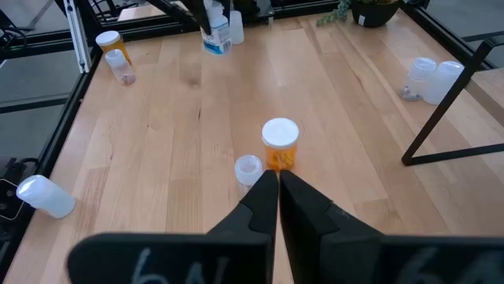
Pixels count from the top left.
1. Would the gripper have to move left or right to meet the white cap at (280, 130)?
Right, I think.
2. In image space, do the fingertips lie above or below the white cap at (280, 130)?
The fingertips appear below the white cap at (280, 130) in the photo.
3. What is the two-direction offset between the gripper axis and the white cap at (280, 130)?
It's 2.6cm right and 4.4cm down.
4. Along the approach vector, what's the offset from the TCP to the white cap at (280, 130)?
20.3cm along the approach axis.
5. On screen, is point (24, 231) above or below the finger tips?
In the picture, point (24, 231) is below the finger tips.
